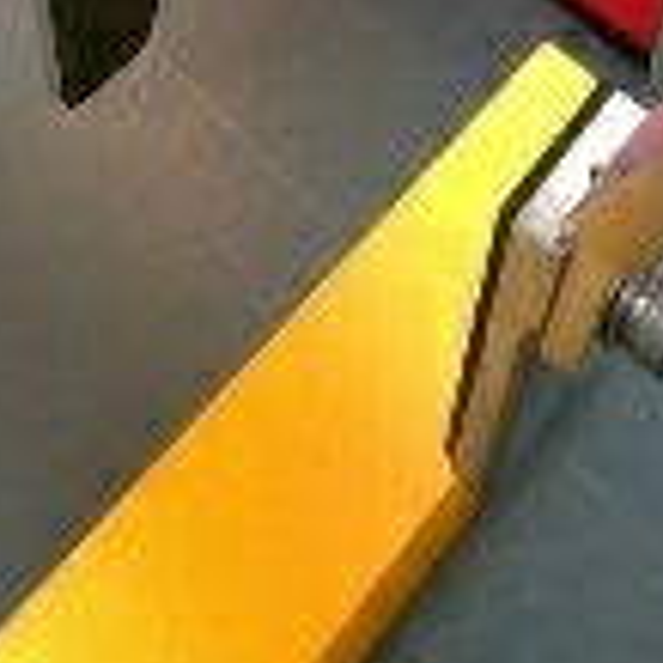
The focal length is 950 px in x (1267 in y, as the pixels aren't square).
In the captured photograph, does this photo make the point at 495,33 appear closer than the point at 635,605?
No

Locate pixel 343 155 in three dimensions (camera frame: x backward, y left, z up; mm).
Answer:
(-245, -3, 33)

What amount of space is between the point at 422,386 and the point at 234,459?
0.117 feet

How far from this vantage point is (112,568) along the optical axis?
0.147 meters

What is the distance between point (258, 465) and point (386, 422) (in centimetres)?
2.3

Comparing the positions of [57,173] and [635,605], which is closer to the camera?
[635,605]

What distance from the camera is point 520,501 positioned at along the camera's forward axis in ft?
0.675

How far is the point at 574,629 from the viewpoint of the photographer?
194mm

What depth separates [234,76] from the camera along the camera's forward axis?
25.3cm

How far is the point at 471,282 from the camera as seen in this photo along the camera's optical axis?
7.23 inches

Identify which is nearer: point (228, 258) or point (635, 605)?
point (635, 605)

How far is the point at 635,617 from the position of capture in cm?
19.8

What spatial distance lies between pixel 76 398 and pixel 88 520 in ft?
0.075

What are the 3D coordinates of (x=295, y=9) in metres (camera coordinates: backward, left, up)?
(-0.268, 0.011, 0.067)

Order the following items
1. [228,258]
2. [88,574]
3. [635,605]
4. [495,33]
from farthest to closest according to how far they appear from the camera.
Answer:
1. [495,33]
2. [228,258]
3. [635,605]
4. [88,574]

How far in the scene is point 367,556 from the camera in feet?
0.506

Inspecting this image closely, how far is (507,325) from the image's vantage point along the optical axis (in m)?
0.115

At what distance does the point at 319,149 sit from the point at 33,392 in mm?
87

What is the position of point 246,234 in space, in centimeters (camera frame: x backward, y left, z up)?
(-22.9, 2.1, 1.7)

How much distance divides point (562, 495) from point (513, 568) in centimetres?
1.8

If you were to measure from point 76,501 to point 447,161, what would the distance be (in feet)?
0.302

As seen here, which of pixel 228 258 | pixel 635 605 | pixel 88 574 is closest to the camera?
pixel 88 574

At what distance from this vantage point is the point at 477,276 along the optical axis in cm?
18.5
